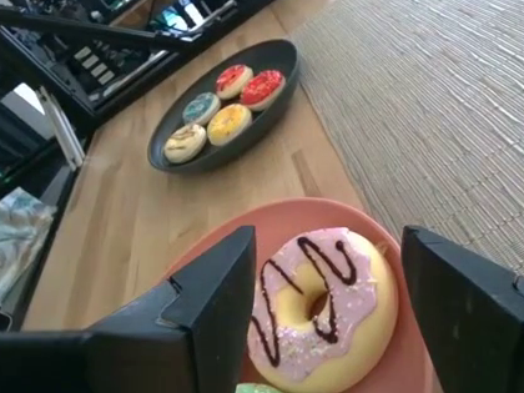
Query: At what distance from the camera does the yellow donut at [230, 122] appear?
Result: ~387 mm
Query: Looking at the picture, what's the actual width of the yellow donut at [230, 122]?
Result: ~47 mm
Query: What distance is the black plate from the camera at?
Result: ~451 mm
